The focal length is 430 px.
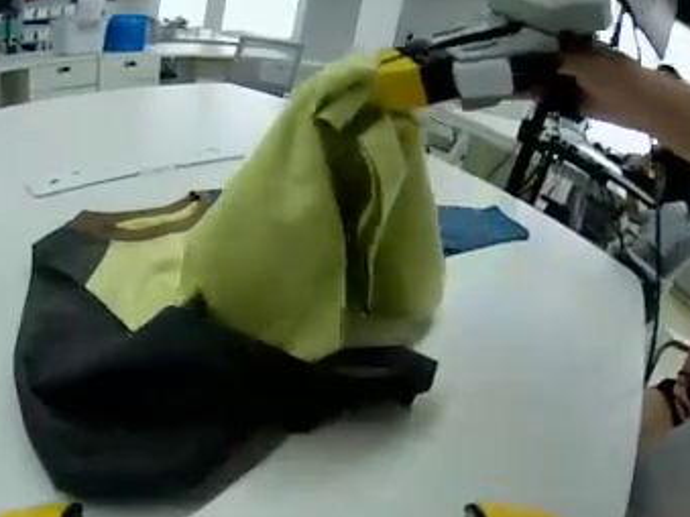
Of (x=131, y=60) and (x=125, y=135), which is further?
(x=131, y=60)

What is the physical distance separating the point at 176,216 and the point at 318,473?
0.276m

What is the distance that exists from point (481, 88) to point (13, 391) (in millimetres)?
309

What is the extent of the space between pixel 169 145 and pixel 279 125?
0.416m

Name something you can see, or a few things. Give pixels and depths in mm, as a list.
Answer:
- garment (190, 371): 187 mm

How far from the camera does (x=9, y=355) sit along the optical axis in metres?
0.194

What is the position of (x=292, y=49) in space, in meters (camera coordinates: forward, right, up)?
(2.591, -0.288, 1.387)

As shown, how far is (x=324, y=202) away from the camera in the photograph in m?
0.218

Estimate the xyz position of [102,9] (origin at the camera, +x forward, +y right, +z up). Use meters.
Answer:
(1.871, -1.262, 1.507)

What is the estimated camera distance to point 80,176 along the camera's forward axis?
1.396 feet

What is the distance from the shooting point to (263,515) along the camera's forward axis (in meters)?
0.165

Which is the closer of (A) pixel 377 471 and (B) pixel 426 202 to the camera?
(A) pixel 377 471

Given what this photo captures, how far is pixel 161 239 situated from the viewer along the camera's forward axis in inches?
13.04

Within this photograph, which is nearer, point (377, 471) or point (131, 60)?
point (377, 471)

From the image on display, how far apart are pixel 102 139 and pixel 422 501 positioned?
62.0 cm

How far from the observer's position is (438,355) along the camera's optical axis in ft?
1.000

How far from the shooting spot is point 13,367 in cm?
18.8

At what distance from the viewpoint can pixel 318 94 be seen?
0.707ft
